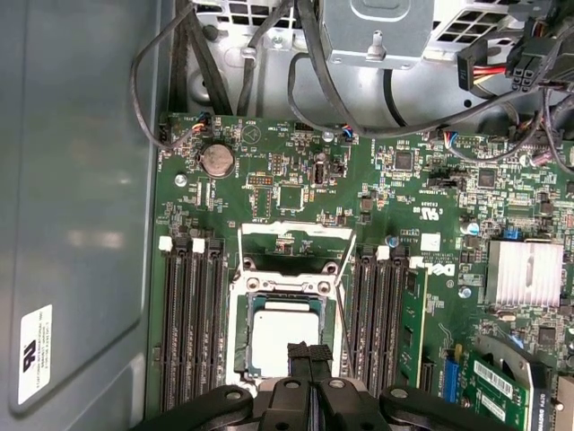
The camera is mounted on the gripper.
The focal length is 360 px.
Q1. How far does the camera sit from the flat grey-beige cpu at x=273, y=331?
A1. About 22.8 centimeters.

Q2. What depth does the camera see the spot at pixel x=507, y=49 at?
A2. Approximately 24.4 centimeters.

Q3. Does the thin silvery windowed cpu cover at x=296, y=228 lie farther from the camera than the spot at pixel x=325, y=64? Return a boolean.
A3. True

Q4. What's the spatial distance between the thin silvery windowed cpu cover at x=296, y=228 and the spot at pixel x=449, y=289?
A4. approx 11.3 centimeters

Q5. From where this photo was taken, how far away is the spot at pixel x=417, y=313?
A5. About 21.1 centimeters from the camera.

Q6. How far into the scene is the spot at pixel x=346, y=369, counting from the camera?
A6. Roughly 23.8 centimeters.

